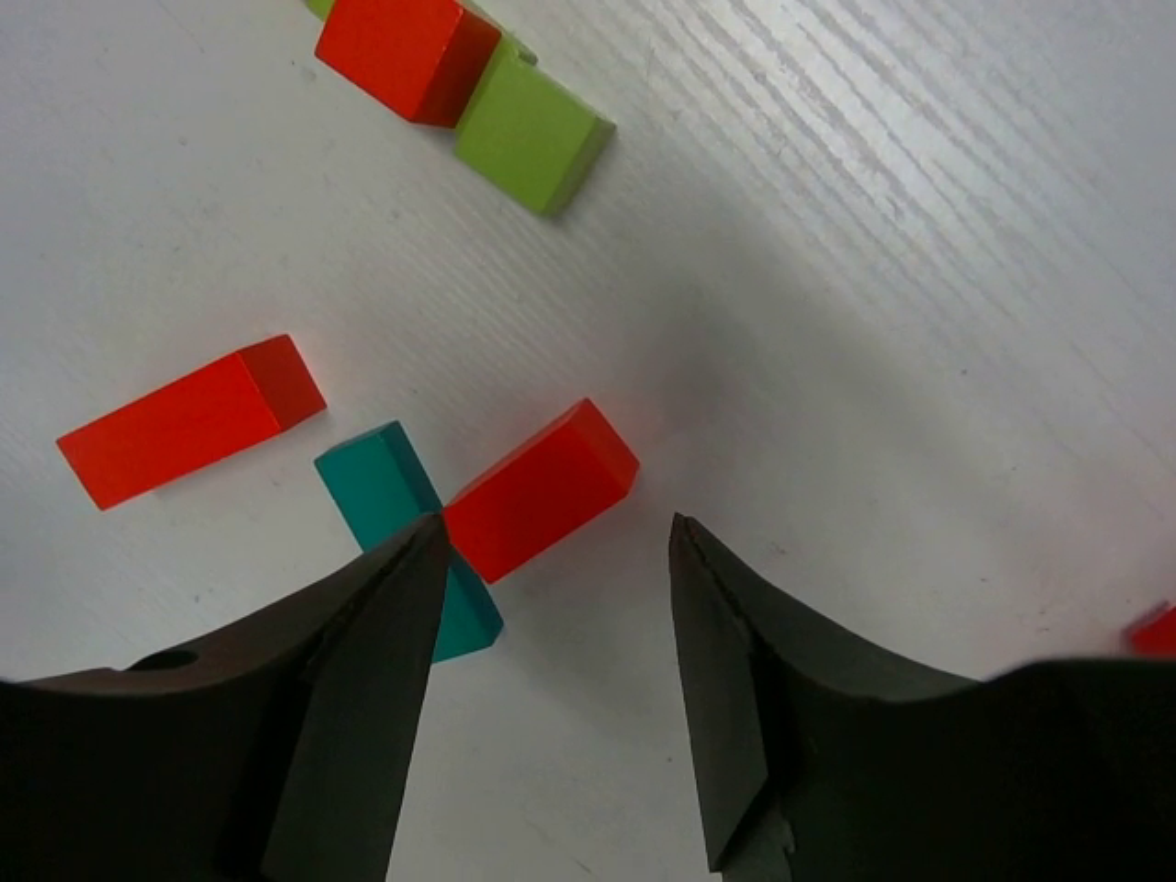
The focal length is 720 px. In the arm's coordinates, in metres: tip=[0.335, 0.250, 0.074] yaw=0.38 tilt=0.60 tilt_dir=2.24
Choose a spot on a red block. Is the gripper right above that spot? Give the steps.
Red block: pixel (247, 395)
Going straight down, the gripper lands at: (592, 472)
Error right in the picture ≈ -0.096 m
Error up in the picture ≈ 0.015 m
Picture right, in the arm's axes = (cos(yaw), sin(yaw)) = (cos(0.38), sin(0.38)) = (0.929, 0.371)
Picture up, in the arm's axes = (-sin(yaw), cos(yaw)) = (-0.371, 0.929)
Move = error right * picture right + error up * picture up = -0.096 * (0.929, 0.371) + 0.015 * (-0.371, 0.929) = (-0.095, -0.022) m
New position = tip + move = (0.335, 0.250) + (-0.095, -0.022) = (0.240, 0.228) m
Distance to move = sqrt((-0.095)^2 + (-0.022)^2) = 0.098 m
Lined up (within 0.02 m)? 0.098 >= 0.02, so no
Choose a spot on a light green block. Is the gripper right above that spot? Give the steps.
Light green block: pixel (528, 136)
Going straight down, the gripper lands at: (592, 472)
Error right in the picture ≈ -0.014 m
Error up in the picture ≈ 0.079 m
Picture right, in the arm's axes = (cos(yaw), sin(yaw)) = (cos(0.38), sin(0.38)) = (0.929, 0.371)
Picture up, in the arm's axes = (-sin(yaw), cos(yaw)) = (-0.371, 0.929)
Move = error right * picture right + error up * picture up = -0.014 * (0.929, 0.371) + 0.079 * (-0.371, 0.929) = (-0.042, 0.068) m
New position = tip + move = (0.335, 0.250) + (-0.042, 0.068) = (0.293, 0.318) m
Distance to move = sqrt((-0.042)^2 + 0.068^2) = 0.080 m
Lined up (within 0.02 m)? 0.080 >= 0.02, so no
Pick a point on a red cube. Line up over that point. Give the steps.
Red cube: pixel (414, 54)
Going straight down, the gripper lands at: (592, 472)
Error right in the picture ≈ -0.034 m
Error up in the picture ≈ 0.093 m
Picture right, in the arm's axes = (cos(yaw), sin(yaw)) = (cos(0.38), sin(0.38)) = (0.929, 0.371)
Picture up, in the arm's axes = (-sin(yaw), cos(yaw)) = (-0.371, 0.929)
Move = error right * picture right + error up * picture up = -0.034 * (0.929, 0.371) + 0.093 * (-0.371, 0.929) = (-0.066, 0.074) m
New position = tip + move = (0.335, 0.250) + (-0.066, 0.074) = (0.269, 0.324) m
Distance to move = sqrt((-0.066)^2 + 0.074^2) = 0.099 m
Lined up before moving (within 0.02 m)? 0.099 >= 0.02, so no
